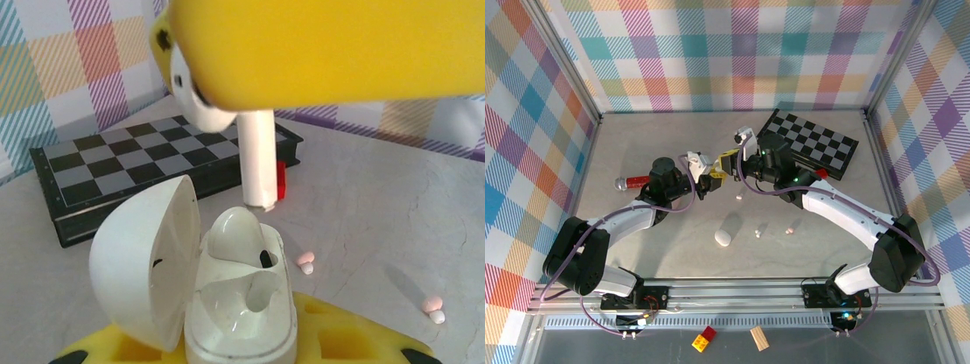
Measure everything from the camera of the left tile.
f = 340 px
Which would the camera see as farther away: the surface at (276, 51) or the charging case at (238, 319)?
The charging case at (238, 319)

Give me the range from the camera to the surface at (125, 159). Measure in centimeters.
46.5 cm

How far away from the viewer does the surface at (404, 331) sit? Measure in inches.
12.2 in

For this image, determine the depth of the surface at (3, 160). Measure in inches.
19.6 in

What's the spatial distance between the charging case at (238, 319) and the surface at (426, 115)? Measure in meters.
0.702 m

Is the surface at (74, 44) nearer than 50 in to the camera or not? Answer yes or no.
Yes

